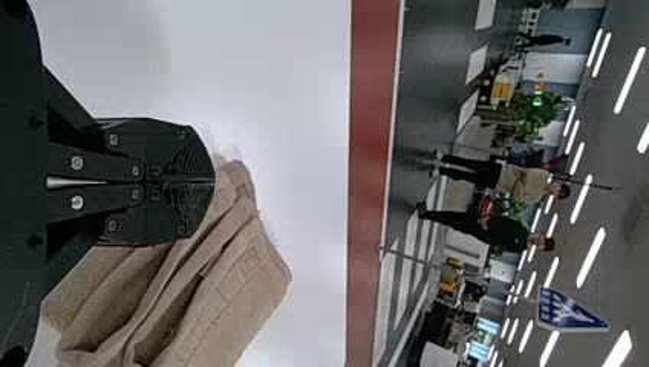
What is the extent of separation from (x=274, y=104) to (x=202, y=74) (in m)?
0.10

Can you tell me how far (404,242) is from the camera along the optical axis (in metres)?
4.84

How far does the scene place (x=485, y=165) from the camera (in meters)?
4.97

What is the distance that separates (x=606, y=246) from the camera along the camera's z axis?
5305 millimetres

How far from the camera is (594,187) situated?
6.77 m

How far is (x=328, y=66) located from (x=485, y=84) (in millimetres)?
8876

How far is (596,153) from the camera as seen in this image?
23.908ft

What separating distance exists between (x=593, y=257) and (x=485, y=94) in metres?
4.28

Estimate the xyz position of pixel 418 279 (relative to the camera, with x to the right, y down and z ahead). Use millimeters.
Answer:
(1821, 1882, 6416)

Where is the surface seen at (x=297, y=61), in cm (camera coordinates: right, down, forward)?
(-3.2, -14.3, 39.3)

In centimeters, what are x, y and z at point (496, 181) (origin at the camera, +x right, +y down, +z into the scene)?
(251.9, -1.4, 483.4)

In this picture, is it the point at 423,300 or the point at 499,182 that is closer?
the point at 499,182

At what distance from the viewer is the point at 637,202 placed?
4.67 m

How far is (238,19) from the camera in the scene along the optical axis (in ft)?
1.01

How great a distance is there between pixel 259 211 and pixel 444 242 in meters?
7.89

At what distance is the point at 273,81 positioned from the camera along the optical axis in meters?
0.37

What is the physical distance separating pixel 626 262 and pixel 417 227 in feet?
9.19

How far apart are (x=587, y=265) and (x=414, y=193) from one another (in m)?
3.95

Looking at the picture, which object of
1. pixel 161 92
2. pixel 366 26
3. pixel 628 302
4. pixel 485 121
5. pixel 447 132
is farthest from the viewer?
pixel 485 121

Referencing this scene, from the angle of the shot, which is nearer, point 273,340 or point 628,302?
point 273,340

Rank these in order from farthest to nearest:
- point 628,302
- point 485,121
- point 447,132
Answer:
point 485,121 → point 447,132 → point 628,302

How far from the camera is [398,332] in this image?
5.95 m

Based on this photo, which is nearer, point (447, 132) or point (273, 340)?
point (273, 340)
